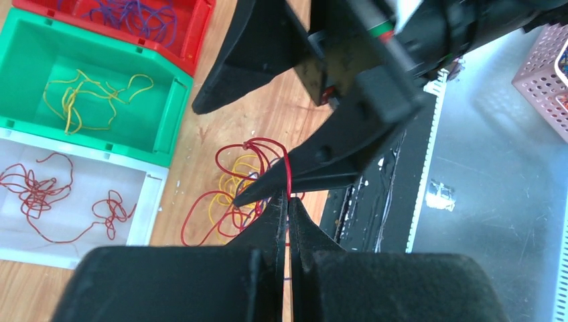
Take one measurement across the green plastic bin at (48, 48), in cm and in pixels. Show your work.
Physical span ≈ 12.0 cm
Opposite edges: (73, 143), (102, 35)
Apparent span = √((102 - 73)² + (143 - 35)²) = 112 px
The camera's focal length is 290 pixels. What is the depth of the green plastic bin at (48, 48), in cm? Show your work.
Depth = focal length × physical span / apparent span = 290 × 12.0 / 112 = 31.1 cm
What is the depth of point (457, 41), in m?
0.149
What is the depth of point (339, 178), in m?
0.185
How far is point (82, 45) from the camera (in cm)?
31.9
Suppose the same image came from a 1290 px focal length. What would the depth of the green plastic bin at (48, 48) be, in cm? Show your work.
Depth = focal length × physical span / apparent span = 1290 × 12.0 / 112 = 138.2 cm
